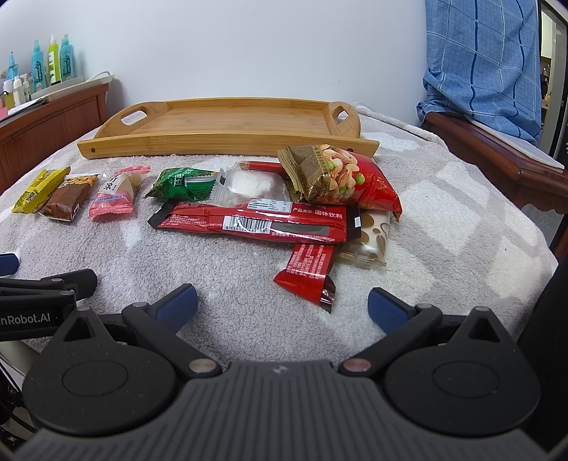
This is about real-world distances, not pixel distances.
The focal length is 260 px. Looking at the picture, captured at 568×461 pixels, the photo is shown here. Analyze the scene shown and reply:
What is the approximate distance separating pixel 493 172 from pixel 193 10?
32.86 inches

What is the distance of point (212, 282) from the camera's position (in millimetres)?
160

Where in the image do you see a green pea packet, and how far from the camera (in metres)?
(179,184), 0.204 metres

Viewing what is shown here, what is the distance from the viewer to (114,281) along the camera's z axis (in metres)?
0.15

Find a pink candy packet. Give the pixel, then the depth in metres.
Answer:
(115,195), 0.193 metres

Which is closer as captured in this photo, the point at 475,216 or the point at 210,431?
the point at 210,431

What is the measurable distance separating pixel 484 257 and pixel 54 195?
1.337 feet

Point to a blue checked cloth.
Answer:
(486, 60)

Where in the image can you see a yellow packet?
[37, 190]

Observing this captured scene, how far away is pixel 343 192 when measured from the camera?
170 mm

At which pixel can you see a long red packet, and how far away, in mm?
(256, 220), 172 mm

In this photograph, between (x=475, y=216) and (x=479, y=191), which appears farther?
(x=479, y=191)

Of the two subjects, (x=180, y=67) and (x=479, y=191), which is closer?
(x=479, y=191)

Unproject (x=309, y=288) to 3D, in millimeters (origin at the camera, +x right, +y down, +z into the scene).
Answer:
(16, 36, 147)

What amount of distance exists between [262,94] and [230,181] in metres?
0.59

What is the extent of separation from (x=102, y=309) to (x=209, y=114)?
37.6 cm

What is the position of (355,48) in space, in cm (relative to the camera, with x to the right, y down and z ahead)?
(20.6, -49.3, 59.4)

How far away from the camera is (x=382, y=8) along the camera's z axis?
1.663 ft

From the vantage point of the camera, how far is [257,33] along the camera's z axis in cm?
58.3

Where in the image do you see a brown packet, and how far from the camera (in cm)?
(69, 200), 18.7 cm

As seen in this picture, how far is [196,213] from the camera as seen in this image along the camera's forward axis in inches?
7.40

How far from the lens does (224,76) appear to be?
2.163 ft

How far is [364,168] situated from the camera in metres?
0.17
